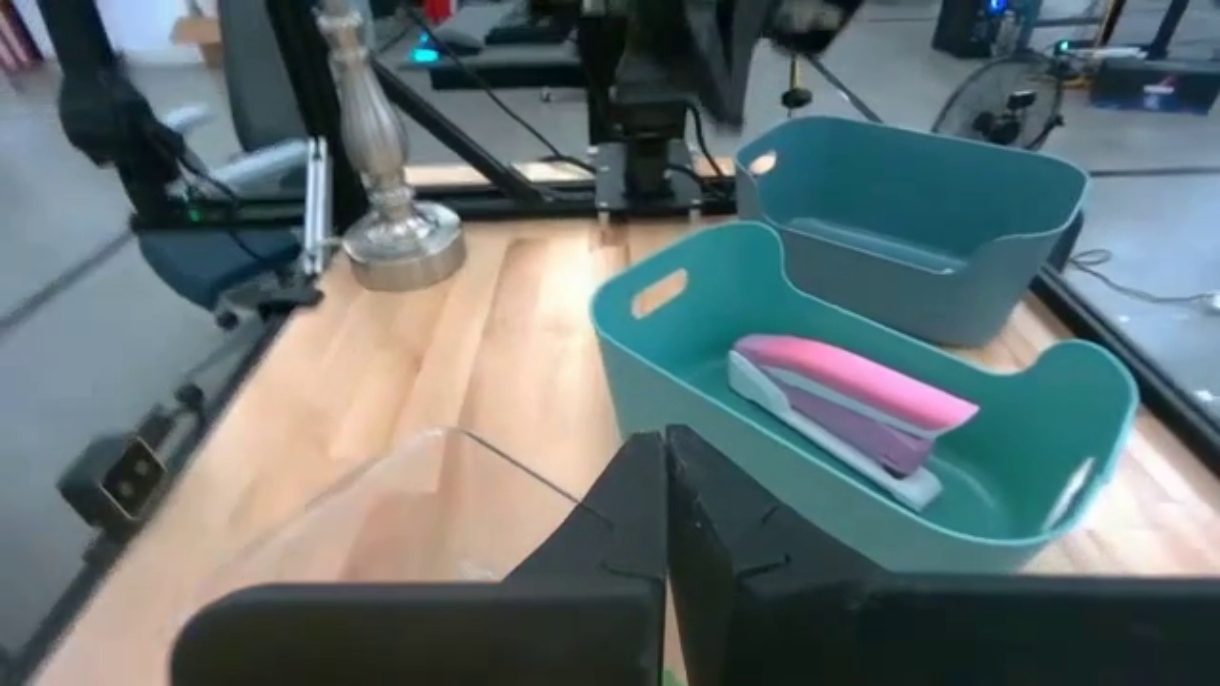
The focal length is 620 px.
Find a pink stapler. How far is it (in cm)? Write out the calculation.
Location: (870, 412)
Endpoints: (729, 357), (931, 451)
Span in pixels = √((931 − 729)² + (451 − 357)²) = 223 px
True span ≈ 15.3 cm
Depth = focal length × true span / span in pixels = 620 × 15.3 / 223 = 42.5 cm
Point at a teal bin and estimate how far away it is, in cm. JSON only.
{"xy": [921, 218], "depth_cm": 63.1}
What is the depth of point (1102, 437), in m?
0.309
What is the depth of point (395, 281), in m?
0.631
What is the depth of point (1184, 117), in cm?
322.6
